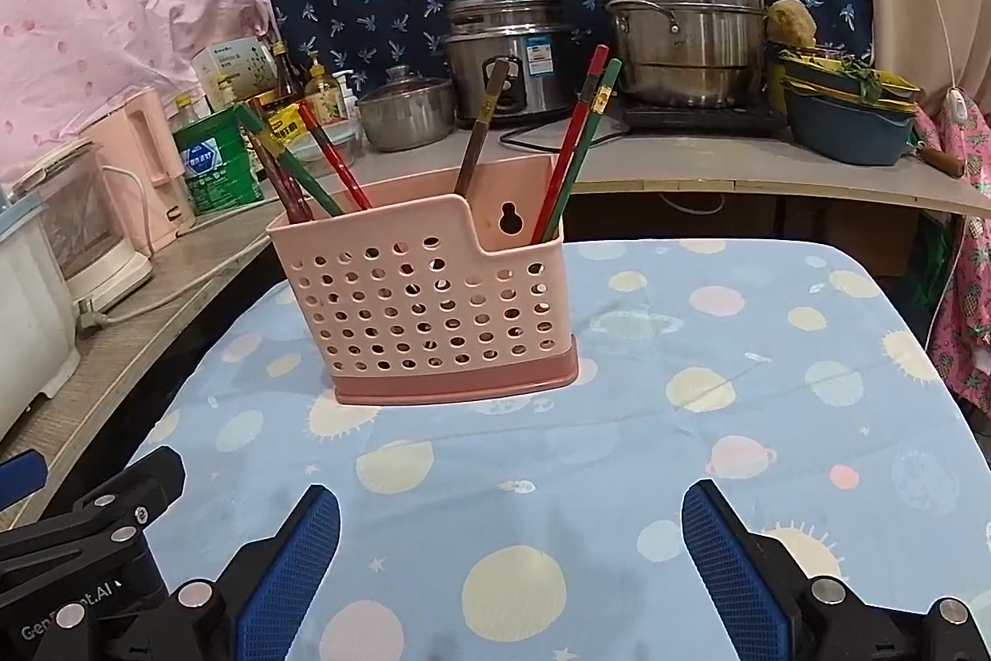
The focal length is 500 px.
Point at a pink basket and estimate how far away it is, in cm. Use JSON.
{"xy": [422, 295], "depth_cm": 29.8}
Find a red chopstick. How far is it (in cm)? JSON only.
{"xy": [599, 53], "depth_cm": 25.1}
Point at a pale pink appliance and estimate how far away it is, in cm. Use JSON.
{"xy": [139, 158], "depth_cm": 52.5}
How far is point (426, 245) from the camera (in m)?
0.280
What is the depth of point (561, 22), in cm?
75.7
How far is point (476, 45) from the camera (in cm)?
73.8
